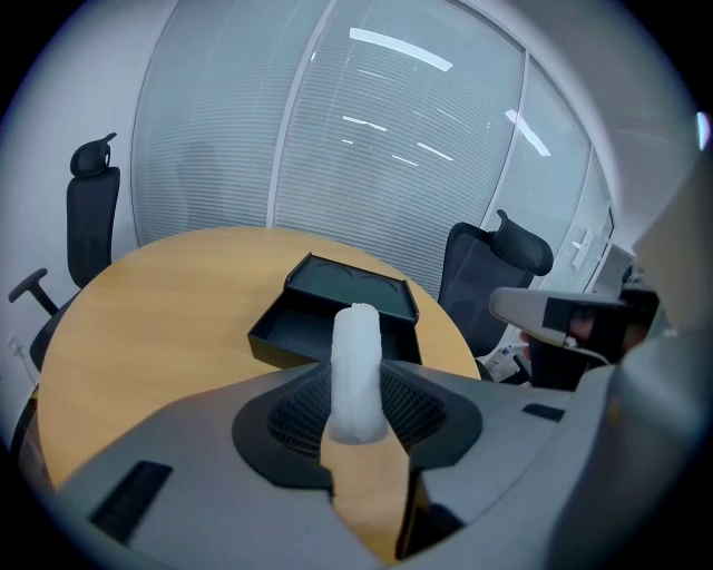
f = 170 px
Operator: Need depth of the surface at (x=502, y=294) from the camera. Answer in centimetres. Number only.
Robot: 11.0
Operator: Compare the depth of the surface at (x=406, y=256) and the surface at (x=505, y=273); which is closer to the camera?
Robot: surface at (x=505, y=273)
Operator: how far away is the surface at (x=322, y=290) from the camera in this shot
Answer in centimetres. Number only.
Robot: 28.5
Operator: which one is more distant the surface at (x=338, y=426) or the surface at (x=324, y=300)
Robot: surface at (x=324, y=300)
